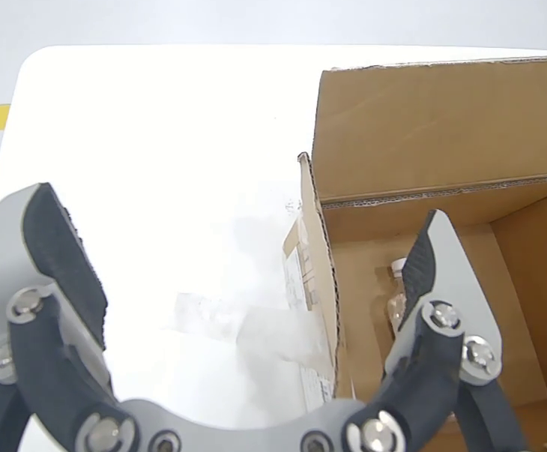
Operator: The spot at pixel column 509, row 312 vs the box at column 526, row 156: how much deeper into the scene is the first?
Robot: 5.9 inches
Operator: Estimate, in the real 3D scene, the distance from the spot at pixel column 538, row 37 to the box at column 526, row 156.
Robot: 67.1 inches
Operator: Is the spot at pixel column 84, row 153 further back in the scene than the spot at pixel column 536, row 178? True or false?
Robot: true
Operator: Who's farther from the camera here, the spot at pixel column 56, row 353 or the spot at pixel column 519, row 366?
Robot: the spot at pixel column 519, row 366
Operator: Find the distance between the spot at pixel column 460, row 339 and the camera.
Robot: 3.3 inches
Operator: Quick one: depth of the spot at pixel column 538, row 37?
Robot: 60.4 inches
